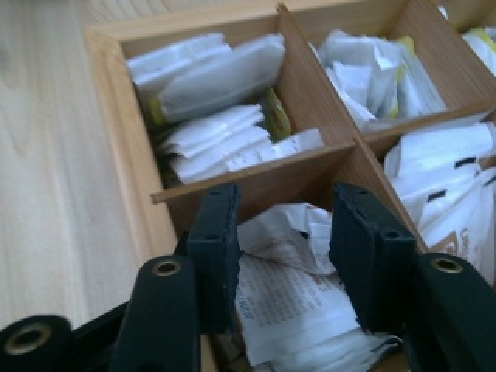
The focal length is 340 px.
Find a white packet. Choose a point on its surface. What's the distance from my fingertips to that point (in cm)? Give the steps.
Where the fingertips would meet: pixel (283, 205), depth ~ 11.2 cm
White packet: pixel (217, 84), depth ~ 14.0 cm
Ahead = object depth - fingertip depth = 14.0 - 11.2 = 2.8 cm
Right of the fingertips ~ -2.5 cm
Down from the fingertips ~ -4.9 cm
Total distance = sqrt(ahead**2 + right**2 + down**2) = sqrt(2.8**2 + (-2.5)**2 + (-4.9)**2) = 6.2 cm
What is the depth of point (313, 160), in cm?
11.5
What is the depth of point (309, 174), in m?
0.12
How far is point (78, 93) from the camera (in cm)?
20.4
